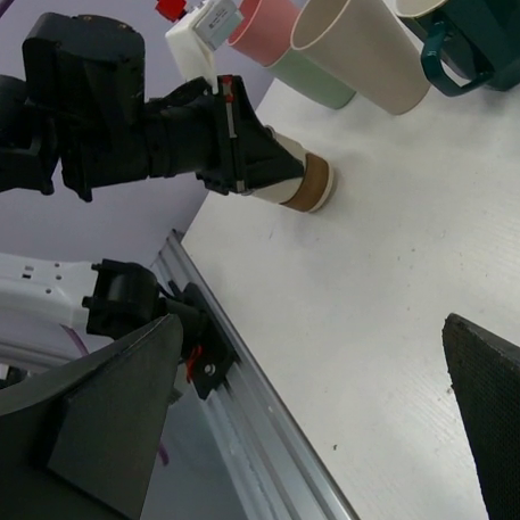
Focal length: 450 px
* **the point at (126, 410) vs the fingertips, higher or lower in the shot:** Lower
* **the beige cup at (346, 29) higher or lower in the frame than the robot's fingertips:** Higher
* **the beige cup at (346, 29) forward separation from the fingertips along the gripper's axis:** 304 mm
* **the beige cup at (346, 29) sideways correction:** Right: 28 mm
